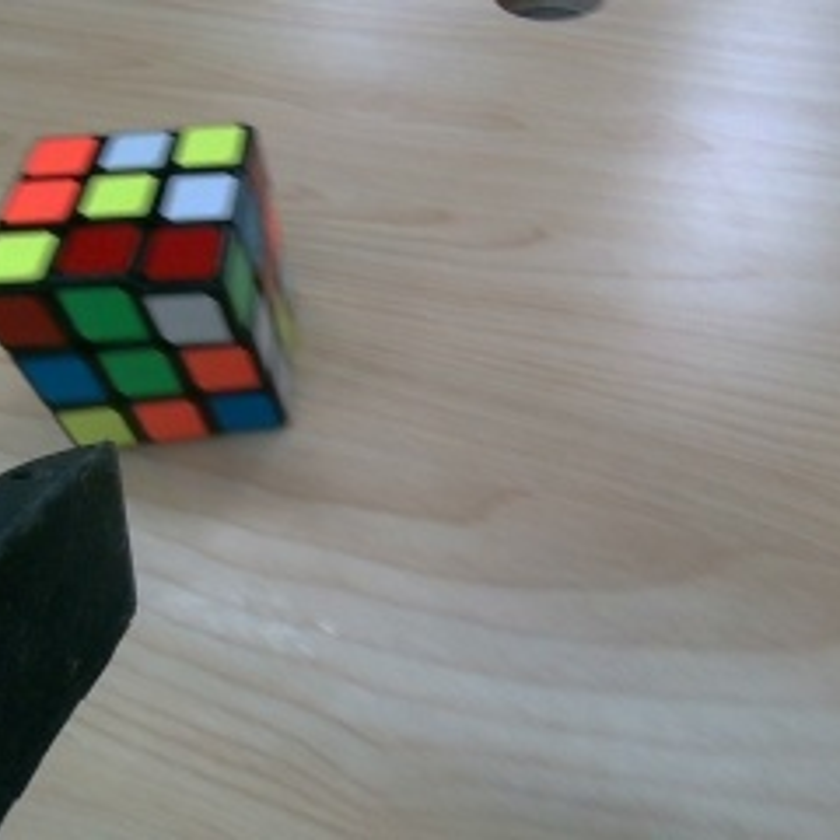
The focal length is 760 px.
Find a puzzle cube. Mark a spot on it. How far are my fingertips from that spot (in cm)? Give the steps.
Where the fingertips would meet: at (498, 464), depth ≈ 11.2 cm
Puzzle cube: at (124, 274), depth ≈ 15.7 cm
Ahead = object depth - fingertip depth = 15.7 - 11.2 = 4.5 cm
Right of the fingertips ≈ -7.4 cm
Down from the fingertips ≈ -3.7 cm
Total distance = √(ahead² + right² + down²) = √(4.5² + (-7.4)² + (-3.7)²) = 9.4 cm
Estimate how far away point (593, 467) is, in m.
0.194
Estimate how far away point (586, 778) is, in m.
0.150
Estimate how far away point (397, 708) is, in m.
0.160
